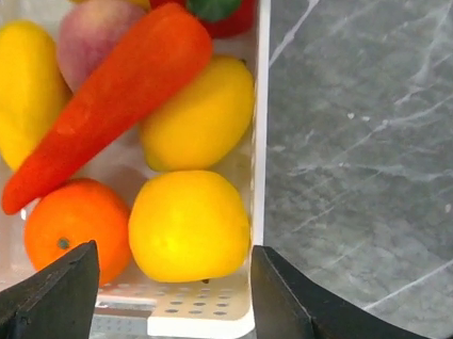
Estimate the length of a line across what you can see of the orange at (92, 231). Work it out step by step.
Real size ~ 6.6 cm
Endpoints: (30, 215), (128, 241)
Size in the image = sqrt((128 - 30)**2 + (241 - 215)**2) = 101 px
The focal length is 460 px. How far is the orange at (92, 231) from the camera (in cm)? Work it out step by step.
Depth = focal length * real size / size in the image = 460 * 6.6 / 101 = 30.1 cm
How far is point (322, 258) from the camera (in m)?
0.337
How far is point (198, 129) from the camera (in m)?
0.286
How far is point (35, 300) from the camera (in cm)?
9.5
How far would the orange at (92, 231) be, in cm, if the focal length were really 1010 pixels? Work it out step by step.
Depth = focal length * real size / size in the image = 1010 * 6.6 / 101 = 66.0 cm
